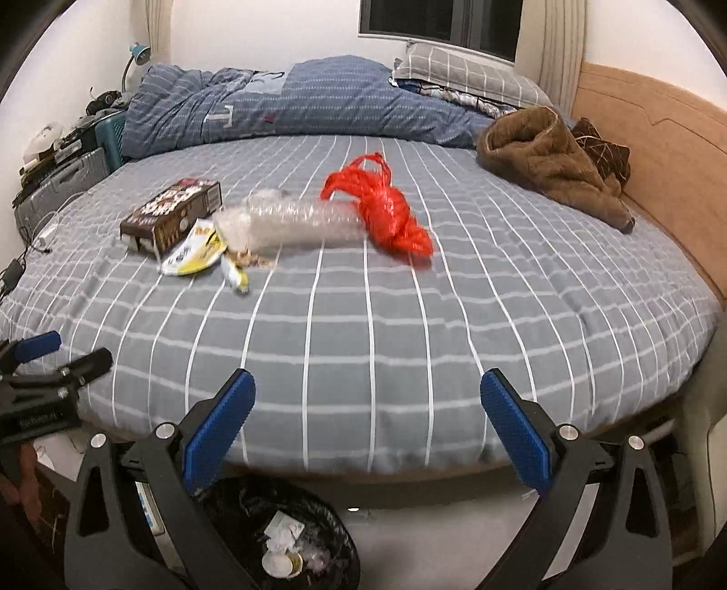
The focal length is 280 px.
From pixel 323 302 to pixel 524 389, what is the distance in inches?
7.51

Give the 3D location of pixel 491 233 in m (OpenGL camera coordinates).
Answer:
(0.179, 0.092, -0.380)

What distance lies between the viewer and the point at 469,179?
0.567 metres

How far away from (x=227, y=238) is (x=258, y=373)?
0.615 ft

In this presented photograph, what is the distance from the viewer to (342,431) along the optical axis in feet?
0.601

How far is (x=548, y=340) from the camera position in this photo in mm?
230

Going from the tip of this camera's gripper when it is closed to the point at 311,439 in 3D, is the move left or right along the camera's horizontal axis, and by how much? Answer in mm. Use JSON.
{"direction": "left", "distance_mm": 43}

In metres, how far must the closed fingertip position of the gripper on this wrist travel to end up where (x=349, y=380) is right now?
0.073

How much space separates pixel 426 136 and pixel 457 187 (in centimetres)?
45.4

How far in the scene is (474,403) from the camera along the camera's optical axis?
199mm

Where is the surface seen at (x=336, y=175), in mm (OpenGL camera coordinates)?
(-45, 162, -350)

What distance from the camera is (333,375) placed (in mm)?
197

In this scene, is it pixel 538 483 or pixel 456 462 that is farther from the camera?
pixel 456 462

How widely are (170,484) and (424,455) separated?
19.1cm

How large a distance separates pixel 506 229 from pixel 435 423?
0.331m

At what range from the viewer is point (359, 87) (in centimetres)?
74.4

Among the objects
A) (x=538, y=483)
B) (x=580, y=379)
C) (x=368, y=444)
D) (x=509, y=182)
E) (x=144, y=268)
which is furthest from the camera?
(x=509, y=182)

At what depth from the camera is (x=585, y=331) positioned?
0.782ft

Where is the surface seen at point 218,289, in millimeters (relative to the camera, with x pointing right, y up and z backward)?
(-153, 7, -252)

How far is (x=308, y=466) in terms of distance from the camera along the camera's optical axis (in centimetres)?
18.1

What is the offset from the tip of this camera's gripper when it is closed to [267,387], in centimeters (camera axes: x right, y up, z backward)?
(-7.6, -3.0, -5.7)

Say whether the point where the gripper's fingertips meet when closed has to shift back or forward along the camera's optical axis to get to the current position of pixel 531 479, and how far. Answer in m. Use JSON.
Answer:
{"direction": "back", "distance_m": 0.071}

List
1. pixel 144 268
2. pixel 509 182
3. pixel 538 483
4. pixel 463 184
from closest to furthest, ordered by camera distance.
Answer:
pixel 538 483 → pixel 144 268 → pixel 463 184 → pixel 509 182

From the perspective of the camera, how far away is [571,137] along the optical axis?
52.7 centimetres

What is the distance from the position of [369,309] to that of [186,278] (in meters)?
0.210

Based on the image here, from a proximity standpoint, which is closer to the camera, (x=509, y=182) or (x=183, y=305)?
(x=183, y=305)
